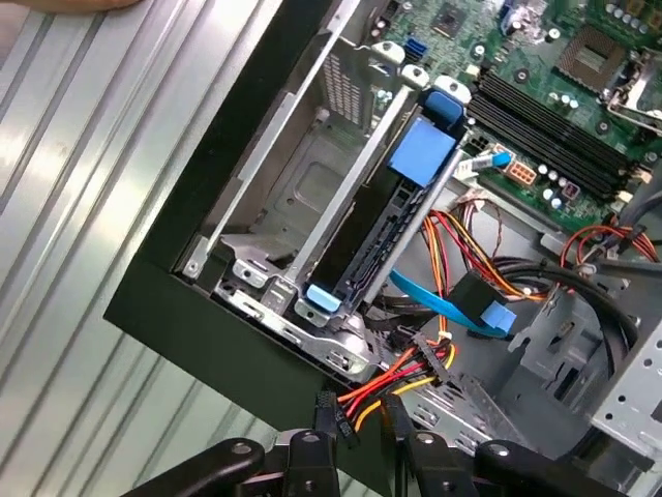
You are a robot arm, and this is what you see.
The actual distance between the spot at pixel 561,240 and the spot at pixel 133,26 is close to sixteen inches.
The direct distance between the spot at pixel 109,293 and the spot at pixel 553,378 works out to sixteen inches.
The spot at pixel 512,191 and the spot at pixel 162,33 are thirteen inches apart.
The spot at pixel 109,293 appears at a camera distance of fifteen inches.
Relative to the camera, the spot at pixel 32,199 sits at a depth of fourteen inches.
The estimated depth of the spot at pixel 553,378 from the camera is thirteen inches.
